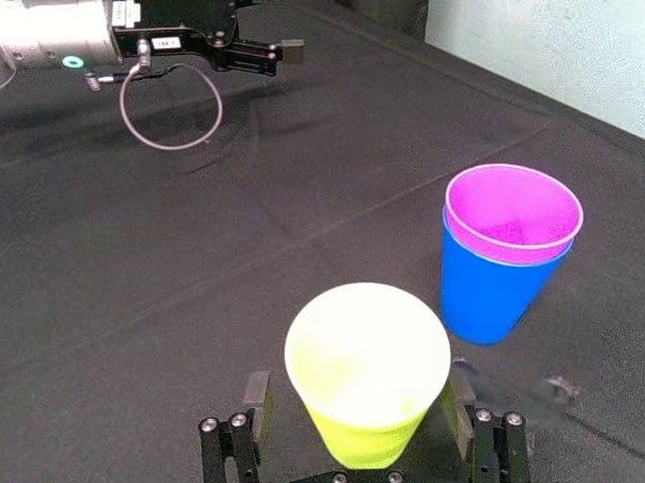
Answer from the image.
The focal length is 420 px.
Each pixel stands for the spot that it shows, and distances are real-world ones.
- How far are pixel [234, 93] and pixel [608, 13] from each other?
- My estimate is 56.9 cm.
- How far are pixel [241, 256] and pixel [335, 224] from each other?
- My estimate is 7.8 cm.
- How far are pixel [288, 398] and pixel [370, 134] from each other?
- My estimate is 28.7 cm.
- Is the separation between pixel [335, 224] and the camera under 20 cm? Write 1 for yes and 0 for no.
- 0
